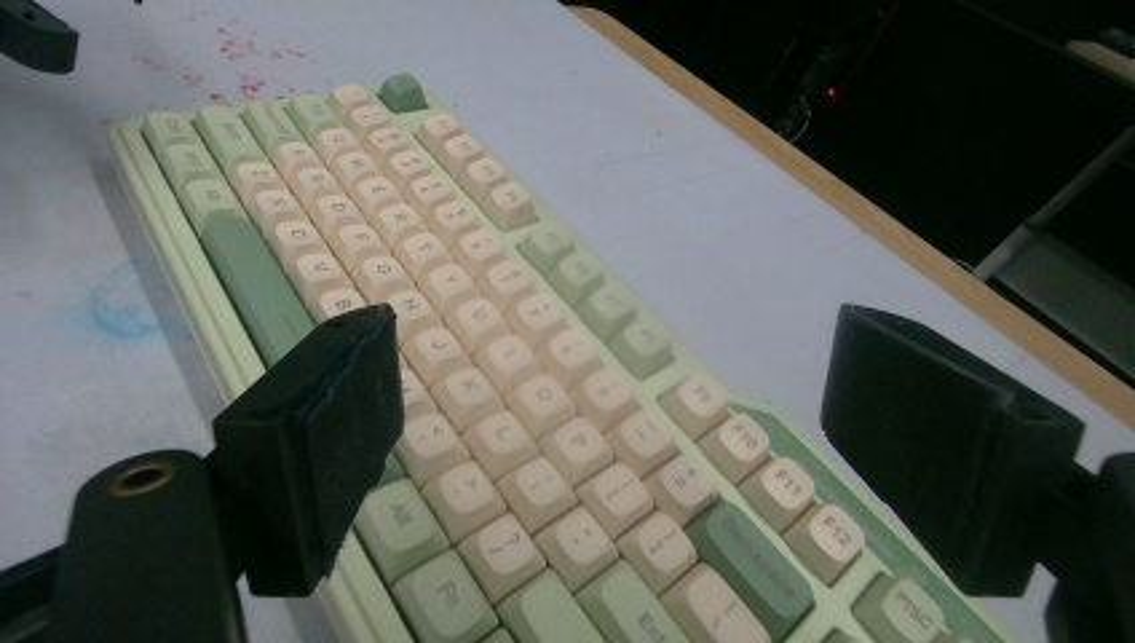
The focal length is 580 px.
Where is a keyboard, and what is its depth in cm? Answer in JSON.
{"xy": [603, 502], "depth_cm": 16.6}
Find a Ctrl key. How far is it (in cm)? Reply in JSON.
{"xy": [895, 609], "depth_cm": 16.0}
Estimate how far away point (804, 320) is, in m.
0.309
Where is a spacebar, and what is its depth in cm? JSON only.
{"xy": [260, 293], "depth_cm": 18.6}
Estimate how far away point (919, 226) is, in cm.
156.0
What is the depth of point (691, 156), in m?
0.404
